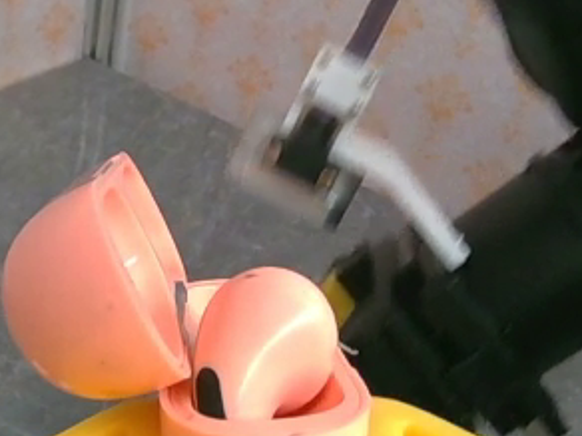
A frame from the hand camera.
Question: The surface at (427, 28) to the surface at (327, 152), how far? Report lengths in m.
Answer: They're about 0.55 m apart.

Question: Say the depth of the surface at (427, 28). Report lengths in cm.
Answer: 75 cm, roughly.

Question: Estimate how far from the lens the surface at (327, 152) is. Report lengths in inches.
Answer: Around 9 in.

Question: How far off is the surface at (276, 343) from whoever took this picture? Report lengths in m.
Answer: Roughly 0.08 m.

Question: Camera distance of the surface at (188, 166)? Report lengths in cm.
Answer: Estimated at 75 cm.

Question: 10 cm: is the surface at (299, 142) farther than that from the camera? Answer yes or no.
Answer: Yes

